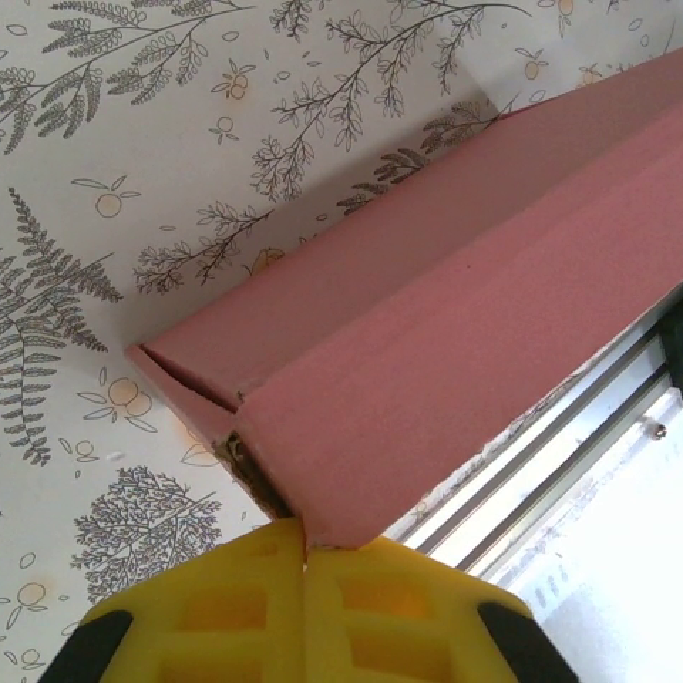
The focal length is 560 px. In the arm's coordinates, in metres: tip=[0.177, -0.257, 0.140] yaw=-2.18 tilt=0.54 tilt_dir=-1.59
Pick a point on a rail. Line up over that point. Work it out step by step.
Rail: at (572, 427)
Spot straight below the gripper: (146, 386)
Error right in the image ~ 0.244 m
Error up in the image ~ -0.054 m
Image right, in the arm's axes = (cos(yaw), sin(yaw)) = (cos(-2.18), sin(-2.18)) = (-0.572, -0.820)
Image up, in the arm's axes = (-sin(yaw), cos(yaw)) = (0.820, -0.572)
Move = error right * image right + error up * image up = 0.244 * (-0.572, -0.820) + (-0.054) * (0.820, -0.572) = (-0.184, -0.169) m
Goal = tip + move = (0.177, -0.257) + (-0.184, -0.169) = (-0.007, -0.426) m
Distance to move = sqrt((-0.184)**2 + (-0.169)**2) = 0.250 m
Lined up before moving (within 0.02 m)? 0.250 >= 0.02, so no
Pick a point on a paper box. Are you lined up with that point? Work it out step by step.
Paper box: at (475, 285)
Spot straight below the gripper: (146, 386)
Error right in the image ~ 0.035 m
Error up in the image ~ 0.042 m
Image right, in the arm's axes = (cos(yaw), sin(yaw)) = (cos(-2.18), sin(-2.18)) = (-0.572, -0.820)
Image up, in the arm's axes = (-sin(yaw), cos(yaw)) = (0.820, -0.572)
Move = error right * image right + error up * image up = 0.035 * (-0.572, -0.820) + 0.042 * (0.820, -0.572) = (0.014, -0.053) m
Goal = tip + move = (0.177, -0.257) + (0.014, -0.053) = (0.191, -0.310) m
Distance to move = sqrt(0.014**2 + (-0.053)**2) = 0.055 m
Lined up (within 0.02 m)? 0.055 >= 0.02, so no
